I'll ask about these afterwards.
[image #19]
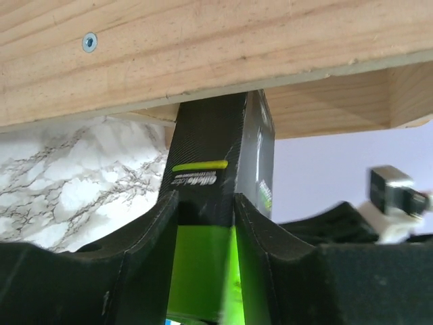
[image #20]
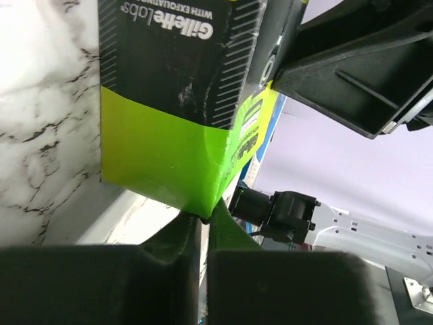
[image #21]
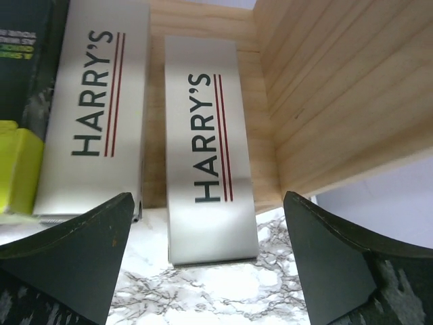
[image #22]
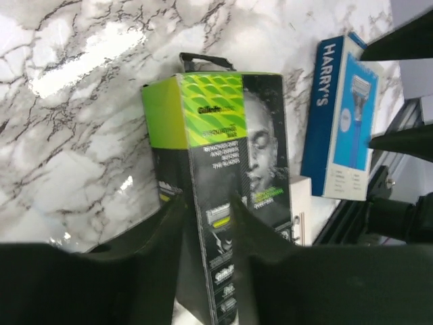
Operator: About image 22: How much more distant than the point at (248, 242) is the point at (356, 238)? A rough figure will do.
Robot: 14 in
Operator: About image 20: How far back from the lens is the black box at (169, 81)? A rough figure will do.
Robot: 4 in
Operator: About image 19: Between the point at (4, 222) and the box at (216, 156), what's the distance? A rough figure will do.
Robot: 10 in
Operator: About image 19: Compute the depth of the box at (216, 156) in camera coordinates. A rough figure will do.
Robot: 6 in
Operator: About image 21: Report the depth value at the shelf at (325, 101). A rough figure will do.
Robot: 6 in
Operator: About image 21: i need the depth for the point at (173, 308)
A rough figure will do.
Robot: 14 in
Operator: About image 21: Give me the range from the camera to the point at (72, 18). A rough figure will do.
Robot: 7 in
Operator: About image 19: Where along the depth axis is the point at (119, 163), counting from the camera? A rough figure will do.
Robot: 17 in
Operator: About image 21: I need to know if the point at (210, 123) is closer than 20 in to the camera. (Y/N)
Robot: Y
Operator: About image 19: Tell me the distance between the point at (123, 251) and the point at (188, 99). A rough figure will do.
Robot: 3 in
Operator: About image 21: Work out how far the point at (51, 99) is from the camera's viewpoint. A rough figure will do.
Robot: 7 in
